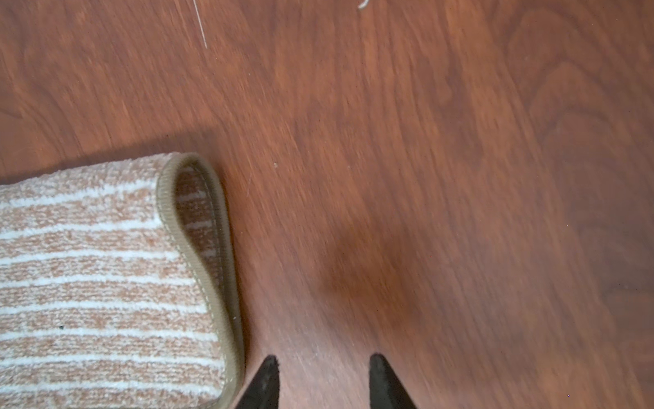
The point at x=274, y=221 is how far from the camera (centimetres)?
Roughly 12.8 centimetres
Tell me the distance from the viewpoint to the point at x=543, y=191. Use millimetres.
Roughly 103 millimetres
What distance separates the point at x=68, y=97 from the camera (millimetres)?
Roughly 153 millimetres
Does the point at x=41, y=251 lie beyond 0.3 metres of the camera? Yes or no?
No
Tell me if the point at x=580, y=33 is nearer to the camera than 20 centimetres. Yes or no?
Yes
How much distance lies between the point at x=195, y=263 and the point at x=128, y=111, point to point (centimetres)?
Roughly 8.4 centimetres
